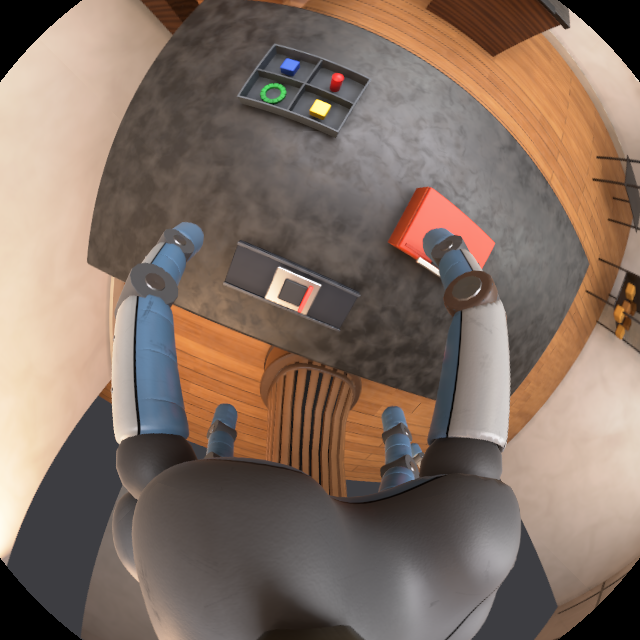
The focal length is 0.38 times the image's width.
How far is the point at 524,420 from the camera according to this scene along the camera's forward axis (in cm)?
237.1

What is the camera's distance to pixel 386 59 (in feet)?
0.866

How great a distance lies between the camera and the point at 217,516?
0.021 metres

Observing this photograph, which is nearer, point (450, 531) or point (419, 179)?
point (450, 531)

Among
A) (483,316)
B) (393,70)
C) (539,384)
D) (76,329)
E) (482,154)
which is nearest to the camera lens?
(483,316)

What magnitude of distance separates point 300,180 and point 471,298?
406mm

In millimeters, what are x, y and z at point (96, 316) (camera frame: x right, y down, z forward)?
(-1404, -22, 1047)

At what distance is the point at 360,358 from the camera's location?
561 millimetres

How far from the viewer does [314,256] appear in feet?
1.475

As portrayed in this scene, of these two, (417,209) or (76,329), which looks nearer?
(417,209)

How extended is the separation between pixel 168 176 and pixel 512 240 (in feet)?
2.615

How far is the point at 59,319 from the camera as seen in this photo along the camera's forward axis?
697 mm

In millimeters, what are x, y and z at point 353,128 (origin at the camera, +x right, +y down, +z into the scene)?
(62, -353, 342)

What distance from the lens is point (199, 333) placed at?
1429 millimetres

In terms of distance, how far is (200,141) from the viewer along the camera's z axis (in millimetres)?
328

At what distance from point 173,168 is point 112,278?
125.3cm

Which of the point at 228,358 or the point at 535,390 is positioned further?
the point at 535,390

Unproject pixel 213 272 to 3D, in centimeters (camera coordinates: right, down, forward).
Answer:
(-21.5, -9.6, 44.7)

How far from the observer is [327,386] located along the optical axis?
1201 millimetres

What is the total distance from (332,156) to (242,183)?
17.2 cm

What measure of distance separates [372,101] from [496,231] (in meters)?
0.400

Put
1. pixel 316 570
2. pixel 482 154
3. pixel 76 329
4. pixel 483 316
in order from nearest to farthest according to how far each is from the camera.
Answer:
pixel 316 570, pixel 483 316, pixel 482 154, pixel 76 329

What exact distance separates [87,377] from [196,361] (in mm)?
855
